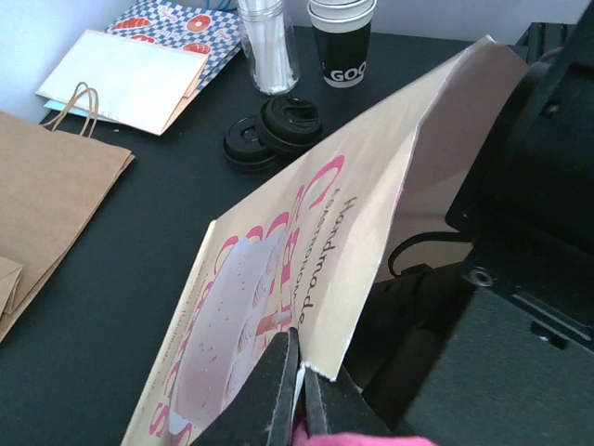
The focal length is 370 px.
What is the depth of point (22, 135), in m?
0.53
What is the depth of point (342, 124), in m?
0.50
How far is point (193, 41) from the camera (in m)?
0.61
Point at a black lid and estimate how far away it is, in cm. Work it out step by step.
Pixel: (246, 153)
Edge pixels: (227, 160), (260, 140)
Apparent span = √((260 - 227)² + (160 - 140)²) = 39 px
Real span ≈ 4.9 cm
Distance from the camera = focal length × real span / apparent span = 370 × 4.9 / 39 = 46.5 cm
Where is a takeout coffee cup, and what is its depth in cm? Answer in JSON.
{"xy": [341, 25], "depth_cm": 45.4}
